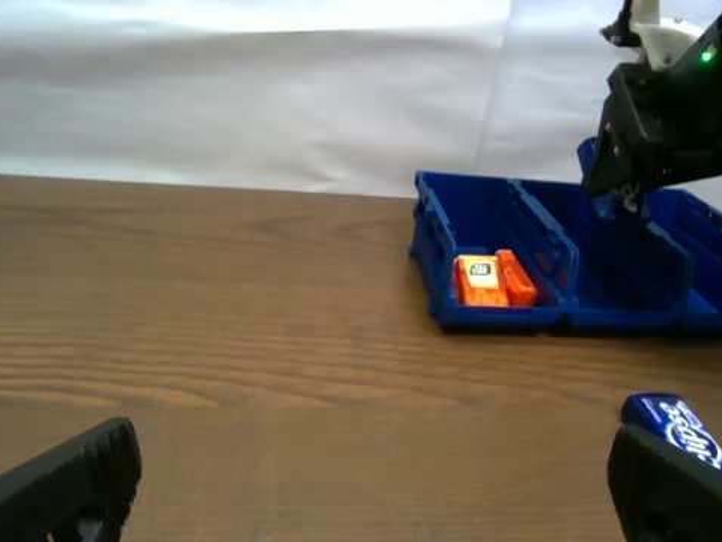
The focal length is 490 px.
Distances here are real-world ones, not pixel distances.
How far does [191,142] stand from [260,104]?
0.09m

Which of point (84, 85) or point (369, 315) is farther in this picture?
point (84, 85)

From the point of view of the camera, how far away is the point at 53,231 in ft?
1.54

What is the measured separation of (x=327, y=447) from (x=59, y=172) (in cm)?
48.4

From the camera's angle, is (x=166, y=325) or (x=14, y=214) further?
(x=14, y=214)

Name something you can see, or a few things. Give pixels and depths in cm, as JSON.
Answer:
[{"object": "blue packet", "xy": [685, 434], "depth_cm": 29.5}]

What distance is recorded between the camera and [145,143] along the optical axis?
557mm

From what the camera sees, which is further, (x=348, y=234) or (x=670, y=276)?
(x=348, y=234)

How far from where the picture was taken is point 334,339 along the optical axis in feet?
1.24

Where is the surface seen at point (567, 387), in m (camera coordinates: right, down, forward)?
(0.152, 0.086, 0.357)

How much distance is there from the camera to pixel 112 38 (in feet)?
1.64

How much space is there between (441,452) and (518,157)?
41.9 centimetres

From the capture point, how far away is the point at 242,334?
37.1cm

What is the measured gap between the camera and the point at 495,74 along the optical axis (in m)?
0.55

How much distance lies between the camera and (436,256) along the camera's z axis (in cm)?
39.6

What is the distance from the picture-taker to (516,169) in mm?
608

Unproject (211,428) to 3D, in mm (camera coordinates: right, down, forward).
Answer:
(-91, 95, 296)

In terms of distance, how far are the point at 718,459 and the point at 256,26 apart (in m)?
0.53
